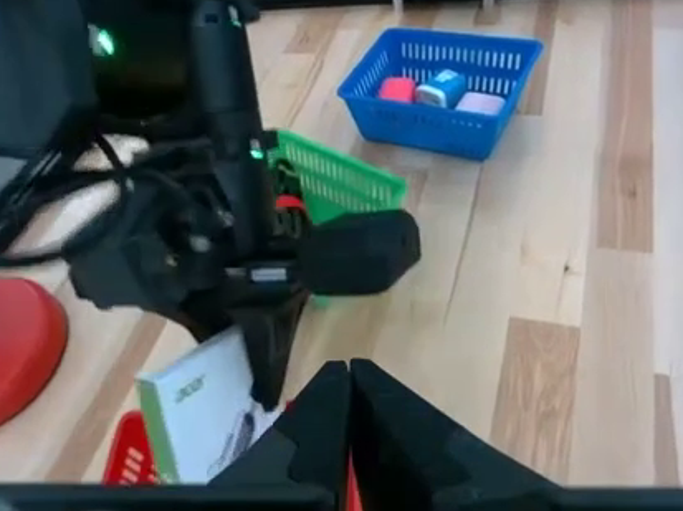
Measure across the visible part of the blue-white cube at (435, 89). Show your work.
Actual size ≈ 4.4 cm
Endpoints: (417, 89), (463, 89)
Size in the image = 463 − 417 = 46 px
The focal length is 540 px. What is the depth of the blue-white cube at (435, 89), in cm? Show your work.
Depth = focal length × actual size ÷ size in the image = 540 × 4.4 ÷ 46 = 51.7 cm
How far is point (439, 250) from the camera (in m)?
0.433
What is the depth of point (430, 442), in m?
0.070
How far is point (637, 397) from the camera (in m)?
0.332
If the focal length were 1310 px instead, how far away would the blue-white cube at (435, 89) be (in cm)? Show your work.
Depth = focal length × actual size ÷ size in the image = 1310 × 4.4 ÷ 46 = 125.3 cm
